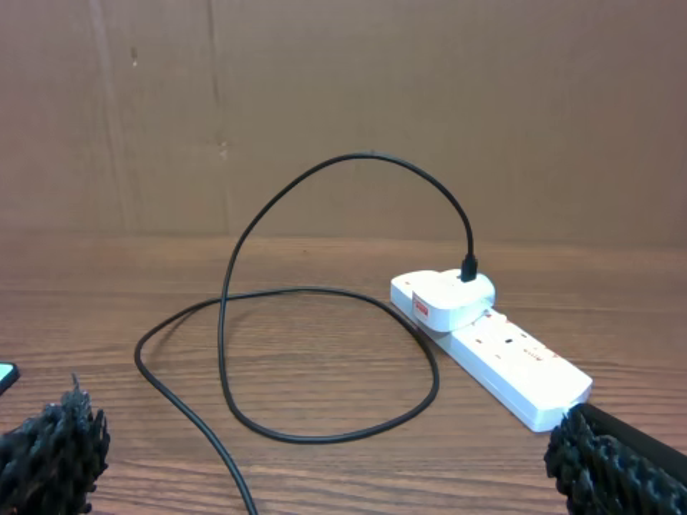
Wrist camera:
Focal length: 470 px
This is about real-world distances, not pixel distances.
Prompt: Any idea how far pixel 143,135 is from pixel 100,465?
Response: approx. 22.7 inches

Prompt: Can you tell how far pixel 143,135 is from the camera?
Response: approx. 23.3 inches

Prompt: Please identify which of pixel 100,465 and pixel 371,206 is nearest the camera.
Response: pixel 100,465

